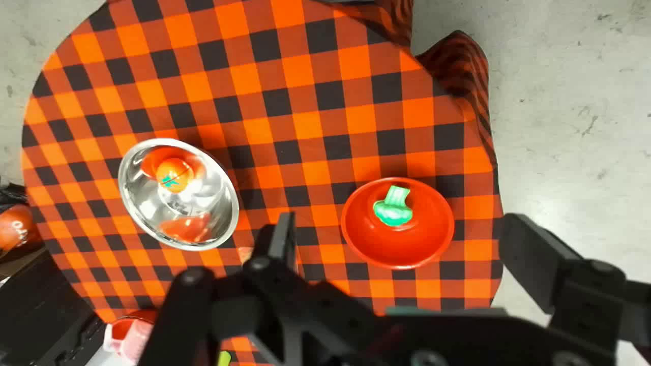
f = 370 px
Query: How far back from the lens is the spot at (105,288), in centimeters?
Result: 84.2 centimeters
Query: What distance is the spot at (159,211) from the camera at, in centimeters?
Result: 61.3 centimeters
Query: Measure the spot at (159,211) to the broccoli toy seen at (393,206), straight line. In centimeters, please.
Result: 37.8 centimeters
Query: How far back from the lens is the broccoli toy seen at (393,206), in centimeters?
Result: 55.6 centimeters
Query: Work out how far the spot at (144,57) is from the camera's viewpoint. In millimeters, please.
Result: 562 millimeters
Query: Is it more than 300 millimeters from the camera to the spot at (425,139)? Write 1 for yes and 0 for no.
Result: 1
